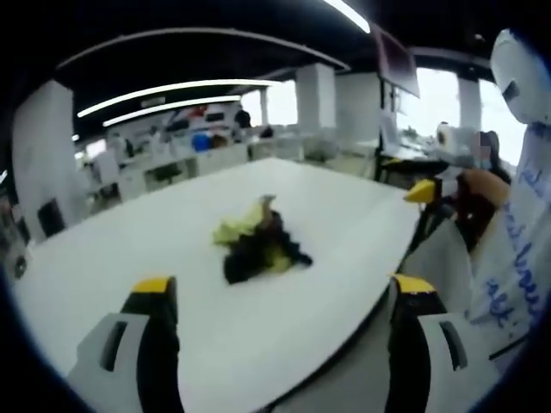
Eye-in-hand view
Pixel (306, 171) or pixel (179, 237): which one is farther away from the camera? Pixel (306, 171).
What distance separates pixel (405, 224) from the camera? 19.7 in.
distance from camera to pixel (213, 201)? 29.9 in.
Compute the depth of pixel (143, 101) in camera coordinates. 154.3 in.
the depth at pixel (265, 349)? 8.7 in.
